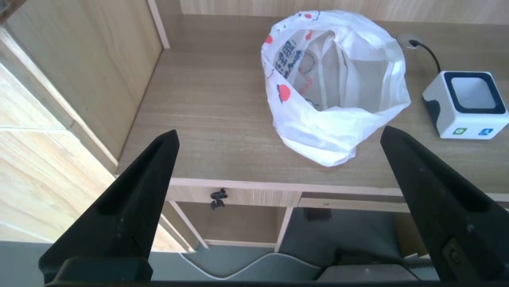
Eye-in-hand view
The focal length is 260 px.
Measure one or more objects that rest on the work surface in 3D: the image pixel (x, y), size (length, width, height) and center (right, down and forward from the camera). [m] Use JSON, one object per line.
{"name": "white plastic bag", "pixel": [333, 79], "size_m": [0.309, 0.273, 0.103], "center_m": [0.146, -0.127, 0.502]}

